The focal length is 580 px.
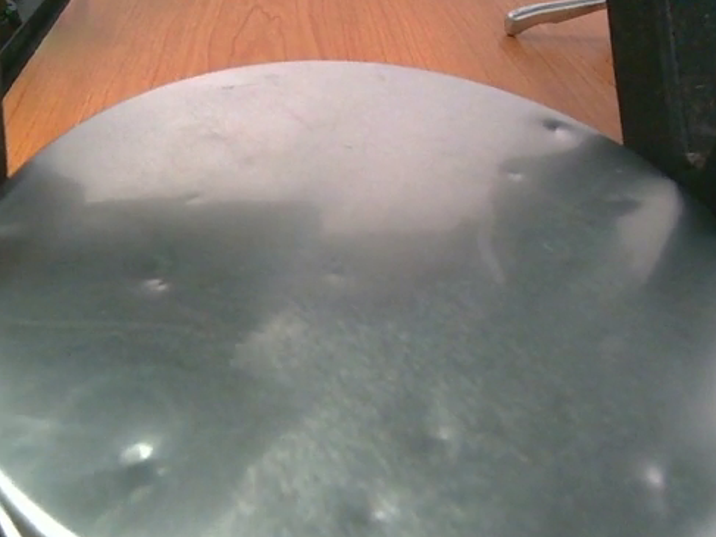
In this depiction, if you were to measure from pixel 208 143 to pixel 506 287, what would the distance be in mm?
40

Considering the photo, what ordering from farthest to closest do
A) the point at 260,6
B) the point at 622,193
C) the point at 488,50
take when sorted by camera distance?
the point at 260,6 → the point at 488,50 → the point at 622,193

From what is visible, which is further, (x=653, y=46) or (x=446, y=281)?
(x=653, y=46)

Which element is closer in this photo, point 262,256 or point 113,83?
point 262,256

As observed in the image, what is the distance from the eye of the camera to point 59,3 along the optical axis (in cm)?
36.8

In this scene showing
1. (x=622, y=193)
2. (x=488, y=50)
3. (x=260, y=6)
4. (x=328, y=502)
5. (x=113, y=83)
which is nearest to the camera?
(x=328, y=502)

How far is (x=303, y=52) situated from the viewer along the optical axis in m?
0.33

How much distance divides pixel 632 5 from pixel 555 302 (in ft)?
0.18

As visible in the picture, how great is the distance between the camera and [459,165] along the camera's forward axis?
0.233 ft

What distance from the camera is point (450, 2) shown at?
40.4cm

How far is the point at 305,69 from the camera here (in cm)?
8.7

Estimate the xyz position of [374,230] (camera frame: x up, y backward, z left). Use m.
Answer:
(0.004, -0.061, -0.002)

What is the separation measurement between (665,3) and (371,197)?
5.1 centimetres

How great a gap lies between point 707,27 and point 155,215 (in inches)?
3.03

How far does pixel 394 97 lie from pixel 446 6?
1.163 feet

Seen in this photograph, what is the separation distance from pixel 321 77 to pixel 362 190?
0.093ft

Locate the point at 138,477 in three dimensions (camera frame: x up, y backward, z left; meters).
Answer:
(-0.015, -0.041, 0.015)

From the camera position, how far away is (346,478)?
41 mm

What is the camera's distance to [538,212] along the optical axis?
6.6 centimetres

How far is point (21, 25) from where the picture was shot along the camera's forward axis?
0.33 metres

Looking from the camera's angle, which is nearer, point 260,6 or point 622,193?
point 622,193

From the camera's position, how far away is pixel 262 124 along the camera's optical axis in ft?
0.25

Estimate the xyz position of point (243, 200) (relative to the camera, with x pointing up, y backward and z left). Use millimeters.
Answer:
(7, -63, 13)
